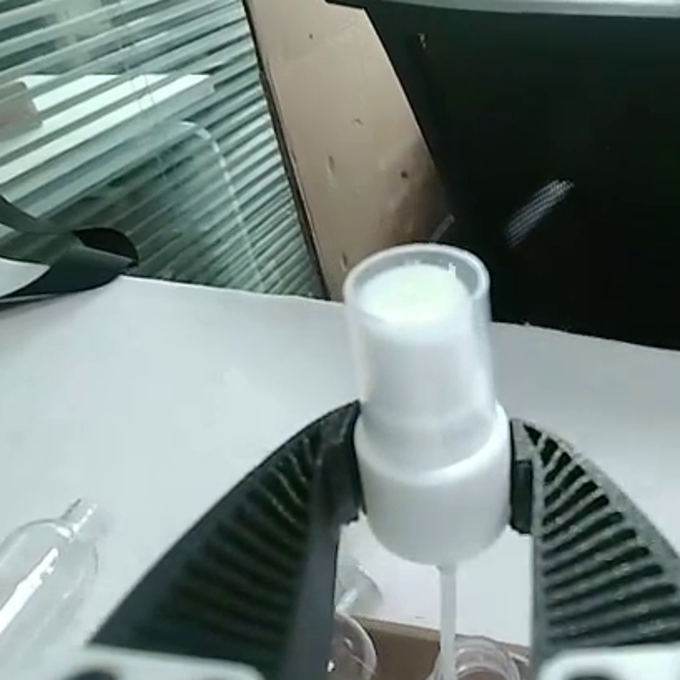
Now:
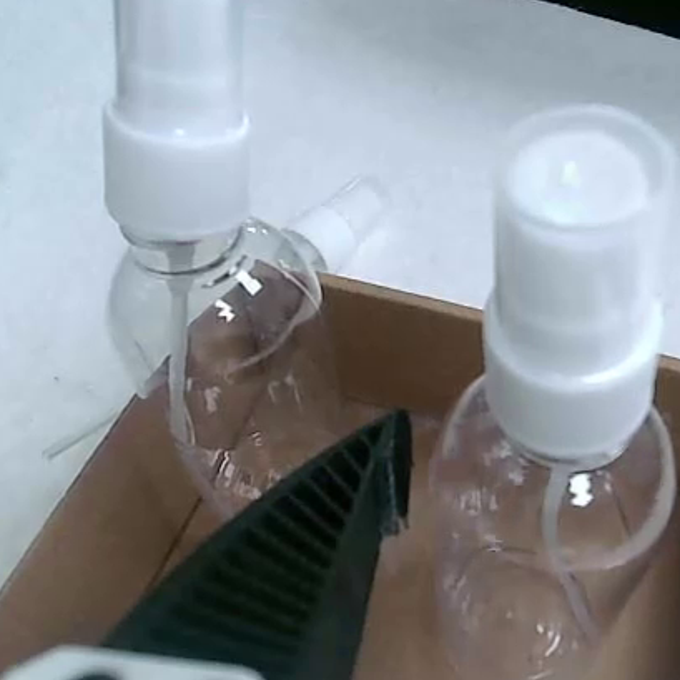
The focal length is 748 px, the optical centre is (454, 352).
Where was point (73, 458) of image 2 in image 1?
out of view
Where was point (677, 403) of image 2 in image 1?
out of view
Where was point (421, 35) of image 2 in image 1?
hidden
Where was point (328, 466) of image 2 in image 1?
on the gripper
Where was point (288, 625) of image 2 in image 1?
on the gripper
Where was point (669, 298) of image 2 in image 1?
hidden
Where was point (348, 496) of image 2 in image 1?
on the gripper
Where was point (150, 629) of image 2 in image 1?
on the gripper
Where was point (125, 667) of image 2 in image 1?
on the gripper
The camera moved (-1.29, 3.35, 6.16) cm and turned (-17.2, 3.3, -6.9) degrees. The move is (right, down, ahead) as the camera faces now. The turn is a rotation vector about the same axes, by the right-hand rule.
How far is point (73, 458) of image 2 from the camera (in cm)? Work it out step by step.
Match in image 1: out of view, so can't triangulate
Estimated depth ≈ 22.8 cm
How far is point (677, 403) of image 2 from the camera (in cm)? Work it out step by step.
Match in image 1: out of view, so can't triangulate
Estimated depth ≈ 19.3 cm
